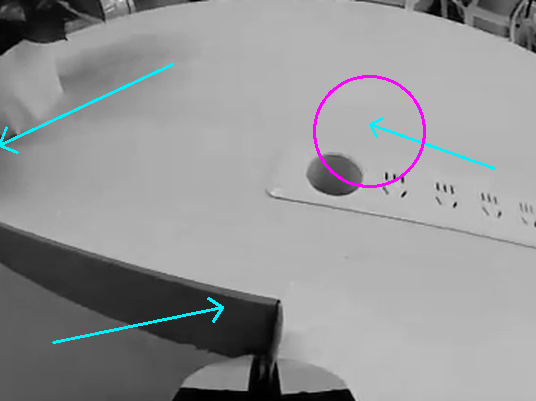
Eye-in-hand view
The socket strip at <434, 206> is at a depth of 193 mm.
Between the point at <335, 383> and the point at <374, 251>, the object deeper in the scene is the point at <374, 251>.
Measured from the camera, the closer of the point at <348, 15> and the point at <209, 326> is the point at <209, 326>.
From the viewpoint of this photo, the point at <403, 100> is 278 mm away.
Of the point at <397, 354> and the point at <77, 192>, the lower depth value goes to the point at <397, 354>.
